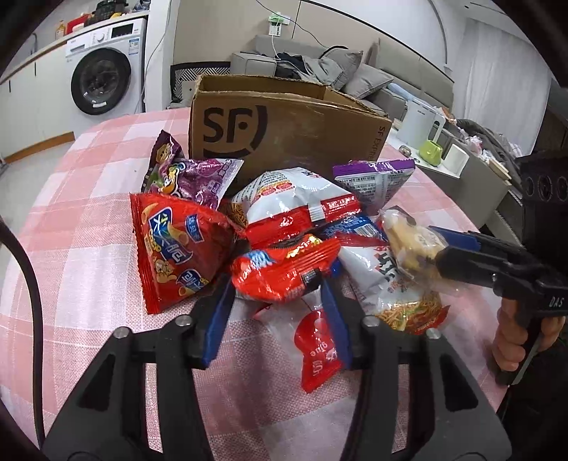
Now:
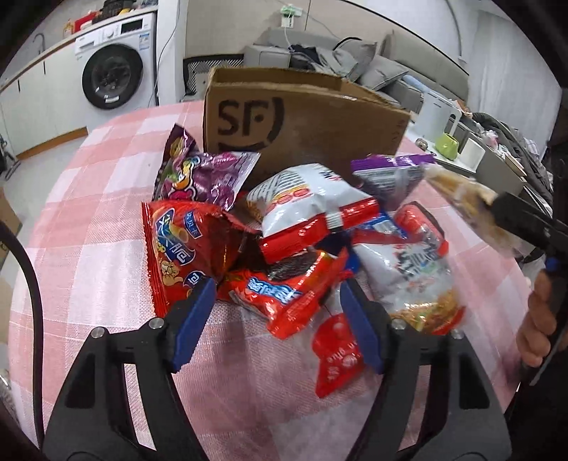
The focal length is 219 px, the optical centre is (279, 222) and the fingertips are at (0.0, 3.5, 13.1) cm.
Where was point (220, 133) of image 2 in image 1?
[205, 140]
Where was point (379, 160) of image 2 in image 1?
[360, 166]
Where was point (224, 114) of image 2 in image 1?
[209, 121]
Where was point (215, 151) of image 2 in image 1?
[200, 158]
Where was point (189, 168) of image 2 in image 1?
[175, 174]
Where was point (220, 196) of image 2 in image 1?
[205, 202]
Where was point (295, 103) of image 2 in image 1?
[278, 111]
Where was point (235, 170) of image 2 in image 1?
[219, 176]
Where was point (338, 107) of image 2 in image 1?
[321, 115]
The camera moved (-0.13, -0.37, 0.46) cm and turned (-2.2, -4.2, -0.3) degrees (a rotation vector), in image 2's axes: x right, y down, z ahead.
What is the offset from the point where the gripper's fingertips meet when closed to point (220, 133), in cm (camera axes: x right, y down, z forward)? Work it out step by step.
Same point in image 1: (205, 140)
Lens distortion: small
With the camera's turn undone = (205, 140) rotated by (2.2, 4.2, 0.3) degrees = (222, 132)
Disparity in x = 222 - 220 = 2 px, too small to triangulate
Estimated depth ≈ 20.3 cm
Right of the camera ≈ -6.0 cm
Down from the camera ≈ -9.0 cm
Offset = (right, down, depth) - fingertips = (-6.0, -9.0, 20.3) - (0.0, 3.5, 13.1) = (-6.0, -12.5, 7.2) cm
Between the fingers? no
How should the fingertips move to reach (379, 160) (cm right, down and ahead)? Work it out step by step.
Same point in image 1: (360, 166)
Lens distortion: too large to triangulate
Estimated depth ≈ 20.4 cm
Right of the camera ≈ 10.4 cm
Down from the camera ≈ -6.4 cm
Offset = (right, down, depth) - fingertips = (10.4, -6.4, 20.4) - (0.0, 3.5, 13.1) = (10.4, -9.9, 7.3) cm
Between the fingers? no
